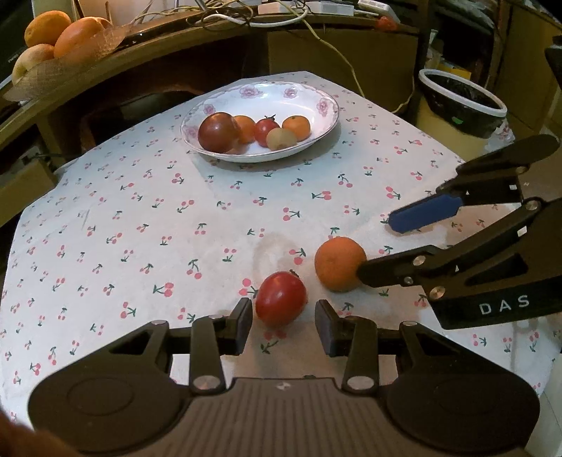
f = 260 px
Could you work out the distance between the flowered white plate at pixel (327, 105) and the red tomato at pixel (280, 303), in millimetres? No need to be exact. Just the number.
239
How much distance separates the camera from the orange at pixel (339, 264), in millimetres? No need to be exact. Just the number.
160
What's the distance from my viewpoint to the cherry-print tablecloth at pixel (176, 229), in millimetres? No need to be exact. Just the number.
215
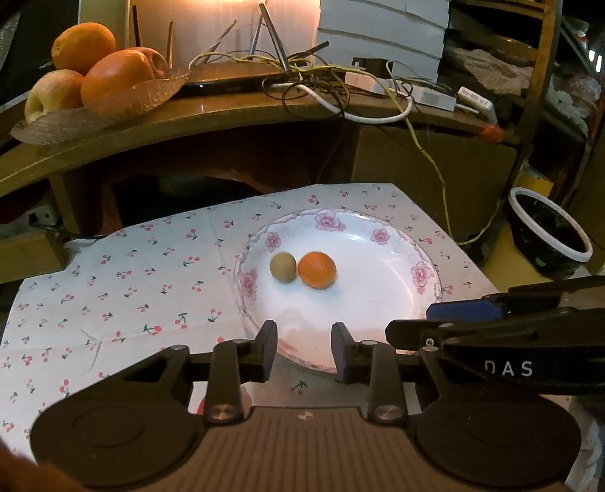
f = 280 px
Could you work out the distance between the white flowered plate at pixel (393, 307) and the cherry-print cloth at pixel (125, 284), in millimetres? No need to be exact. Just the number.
263
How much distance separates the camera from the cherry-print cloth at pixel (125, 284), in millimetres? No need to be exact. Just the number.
246
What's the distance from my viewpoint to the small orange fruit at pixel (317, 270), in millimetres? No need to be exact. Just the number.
241
